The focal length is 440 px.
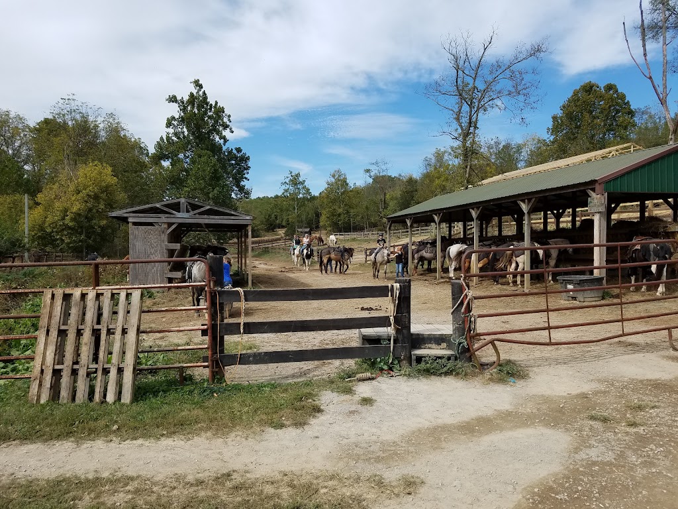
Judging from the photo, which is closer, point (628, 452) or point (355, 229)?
point (628, 452)

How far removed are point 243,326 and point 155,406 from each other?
3.86ft

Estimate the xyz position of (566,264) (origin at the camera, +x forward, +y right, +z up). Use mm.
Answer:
(15766, 8196, -346)

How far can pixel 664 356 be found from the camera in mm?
6031

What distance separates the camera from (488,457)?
11.2ft

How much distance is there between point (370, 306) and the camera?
12.0 metres

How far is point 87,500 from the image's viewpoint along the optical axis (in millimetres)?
2852

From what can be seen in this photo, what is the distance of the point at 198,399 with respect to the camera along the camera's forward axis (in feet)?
14.9

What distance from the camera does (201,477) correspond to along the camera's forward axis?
313 cm

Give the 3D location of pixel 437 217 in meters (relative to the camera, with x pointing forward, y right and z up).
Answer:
(19.17, 4.31, 1.64)

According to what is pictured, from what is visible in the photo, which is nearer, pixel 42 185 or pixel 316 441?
pixel 316 441

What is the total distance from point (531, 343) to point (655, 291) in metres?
9.04

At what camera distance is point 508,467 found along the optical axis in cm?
324

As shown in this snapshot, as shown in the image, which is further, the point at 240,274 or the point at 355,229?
the point at 355,229

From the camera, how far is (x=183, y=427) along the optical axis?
12.9ft

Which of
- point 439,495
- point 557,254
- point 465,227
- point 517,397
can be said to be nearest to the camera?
point 439,495

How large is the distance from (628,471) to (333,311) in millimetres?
8278

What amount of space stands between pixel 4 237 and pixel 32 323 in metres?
16.1

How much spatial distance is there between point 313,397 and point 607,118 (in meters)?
47.9

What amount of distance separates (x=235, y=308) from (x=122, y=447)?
8.11 m

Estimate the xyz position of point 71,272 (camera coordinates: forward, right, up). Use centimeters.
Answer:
(1678, -1025, -67)

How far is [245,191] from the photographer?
141ft

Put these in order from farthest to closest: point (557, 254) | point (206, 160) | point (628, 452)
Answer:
point (206, 160)
point (557, 254)
point (628, 452)
